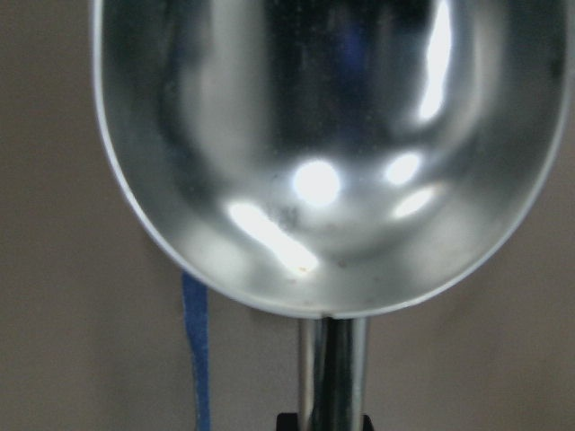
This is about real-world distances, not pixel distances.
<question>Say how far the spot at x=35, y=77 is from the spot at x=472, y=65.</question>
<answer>My estimate is 136 mm.</answer>
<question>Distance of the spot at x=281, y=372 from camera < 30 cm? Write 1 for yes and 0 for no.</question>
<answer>1</answer>
